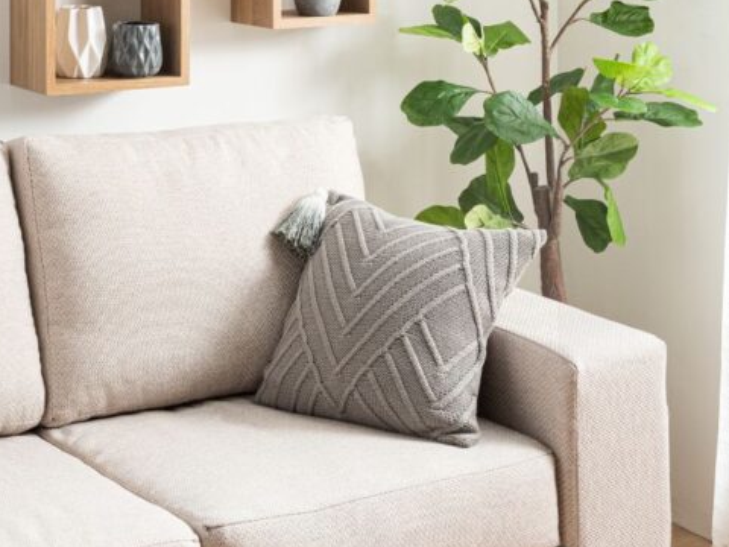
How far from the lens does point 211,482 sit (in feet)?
8.19

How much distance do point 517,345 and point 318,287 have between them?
352mm

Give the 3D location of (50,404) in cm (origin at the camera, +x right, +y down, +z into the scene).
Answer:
(-53, 22, 277)

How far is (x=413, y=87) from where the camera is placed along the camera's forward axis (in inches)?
143

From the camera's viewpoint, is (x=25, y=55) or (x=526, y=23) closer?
(x=25, y=55)

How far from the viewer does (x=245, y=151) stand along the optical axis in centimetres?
303

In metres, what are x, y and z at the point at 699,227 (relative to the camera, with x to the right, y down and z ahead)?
(0.71, -0.10, 3.56)

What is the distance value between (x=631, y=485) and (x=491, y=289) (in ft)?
1.31

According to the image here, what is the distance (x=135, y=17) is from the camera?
10.7ft

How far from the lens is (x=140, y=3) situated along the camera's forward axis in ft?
10.7

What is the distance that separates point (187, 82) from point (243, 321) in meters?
0.55

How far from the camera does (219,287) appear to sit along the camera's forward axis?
2890 millimetres

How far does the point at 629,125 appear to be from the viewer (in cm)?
372

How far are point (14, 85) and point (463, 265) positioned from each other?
3.17 feet

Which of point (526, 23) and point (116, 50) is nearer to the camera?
point (116, 50)

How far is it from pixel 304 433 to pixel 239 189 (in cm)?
50

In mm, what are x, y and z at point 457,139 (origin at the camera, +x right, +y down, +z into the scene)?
(194, -280, 3441)

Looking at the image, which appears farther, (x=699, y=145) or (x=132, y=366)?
(x=699, y=145)

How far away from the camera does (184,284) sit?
112 inches

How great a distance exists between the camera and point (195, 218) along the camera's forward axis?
290 cm

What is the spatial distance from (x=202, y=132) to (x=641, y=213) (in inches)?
45.2
